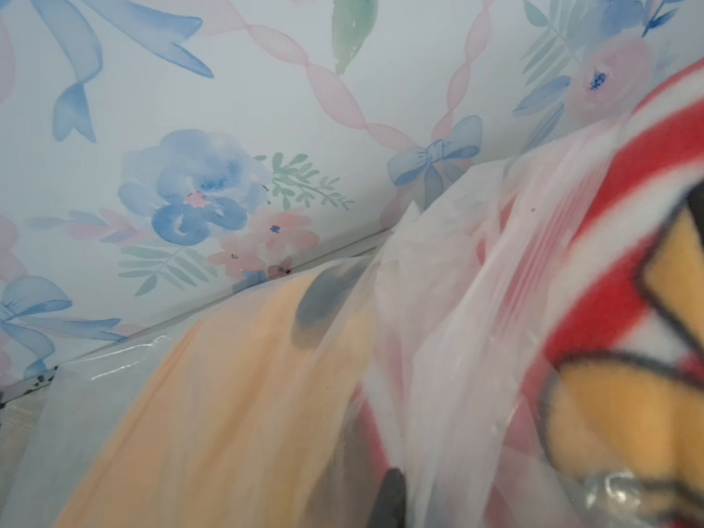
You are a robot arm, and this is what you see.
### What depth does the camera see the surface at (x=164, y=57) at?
~15.1 inches

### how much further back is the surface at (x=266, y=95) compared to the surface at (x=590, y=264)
~11.1 inches

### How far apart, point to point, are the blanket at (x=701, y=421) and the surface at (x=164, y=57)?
~17.8 inches

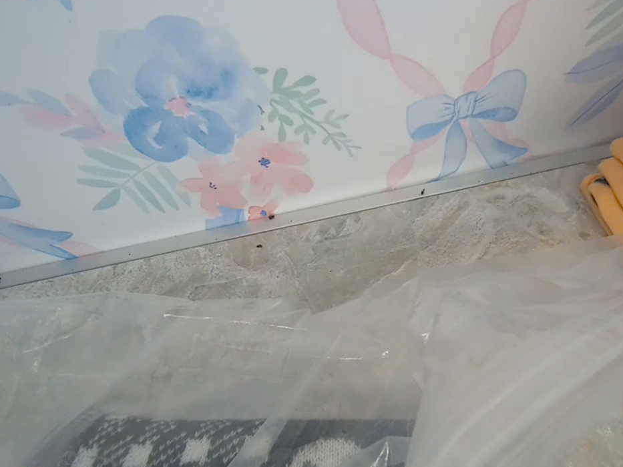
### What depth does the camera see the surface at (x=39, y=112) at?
~19.5 inches

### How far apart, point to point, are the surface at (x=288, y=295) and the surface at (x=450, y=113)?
~10.6 inches

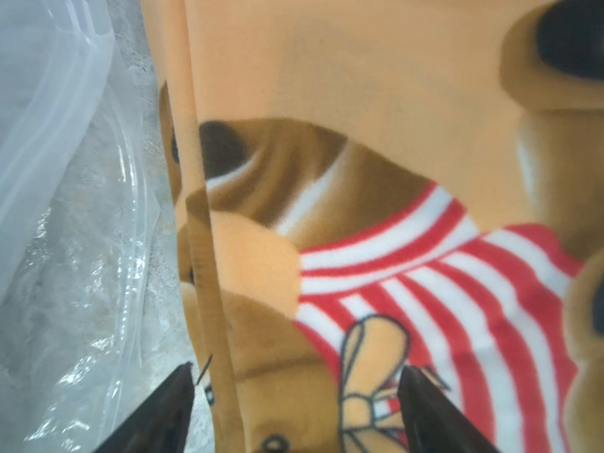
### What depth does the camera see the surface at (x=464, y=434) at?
~2.6 inches

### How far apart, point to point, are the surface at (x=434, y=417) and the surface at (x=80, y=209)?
~10.0 inches

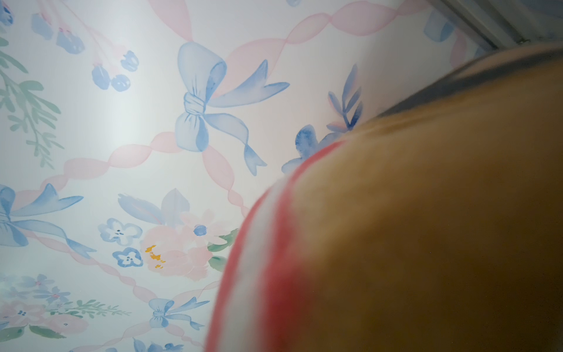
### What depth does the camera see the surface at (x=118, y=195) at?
~13.5 inches

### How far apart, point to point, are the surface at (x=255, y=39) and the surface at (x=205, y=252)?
~15.9 inches

